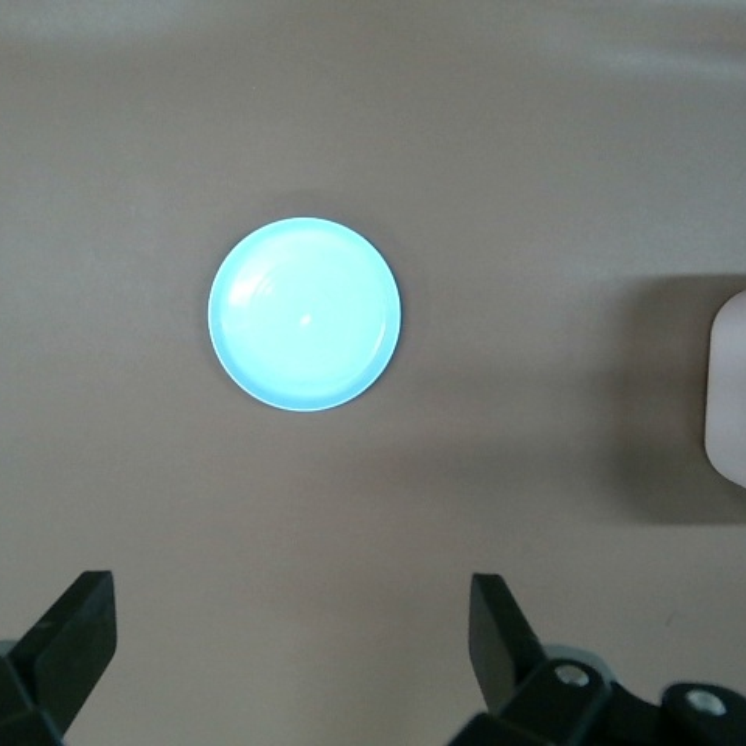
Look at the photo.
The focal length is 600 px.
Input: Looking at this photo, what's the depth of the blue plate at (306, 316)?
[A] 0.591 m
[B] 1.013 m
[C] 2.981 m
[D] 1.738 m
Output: [A] 0.591 m
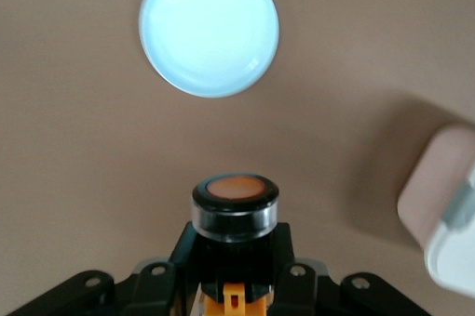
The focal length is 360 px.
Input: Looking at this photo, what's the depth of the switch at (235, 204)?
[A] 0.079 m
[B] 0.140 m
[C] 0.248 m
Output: [B] 0.140 m
